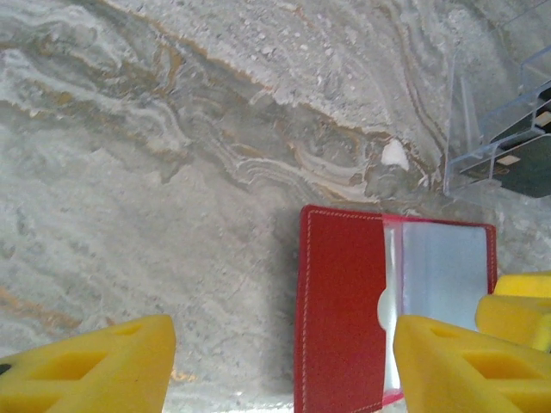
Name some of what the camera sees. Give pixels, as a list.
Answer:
- clear plastic tray (465, 120)

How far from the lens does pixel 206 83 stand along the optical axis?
0.529 feet

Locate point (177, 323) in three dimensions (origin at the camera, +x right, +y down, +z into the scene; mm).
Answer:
(-45, 51, 149)

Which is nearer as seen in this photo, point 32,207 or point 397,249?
point 32,207

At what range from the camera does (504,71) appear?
255 mm

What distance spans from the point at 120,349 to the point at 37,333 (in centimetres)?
8.6

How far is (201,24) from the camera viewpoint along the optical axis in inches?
6.38

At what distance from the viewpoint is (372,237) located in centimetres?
18.1

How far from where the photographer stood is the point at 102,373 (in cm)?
6.1

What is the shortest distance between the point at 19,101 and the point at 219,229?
95 mm

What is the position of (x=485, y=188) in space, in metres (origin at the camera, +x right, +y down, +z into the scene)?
(0.146, -0.014, 0.238)

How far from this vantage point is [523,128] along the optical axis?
18.7 centimetres

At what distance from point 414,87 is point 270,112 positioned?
0.104 metres

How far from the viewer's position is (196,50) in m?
0.160

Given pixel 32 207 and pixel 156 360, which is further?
pixel 32 207

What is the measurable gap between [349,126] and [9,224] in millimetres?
166

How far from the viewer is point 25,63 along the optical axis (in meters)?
0.132

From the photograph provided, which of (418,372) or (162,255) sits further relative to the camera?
(162,255)
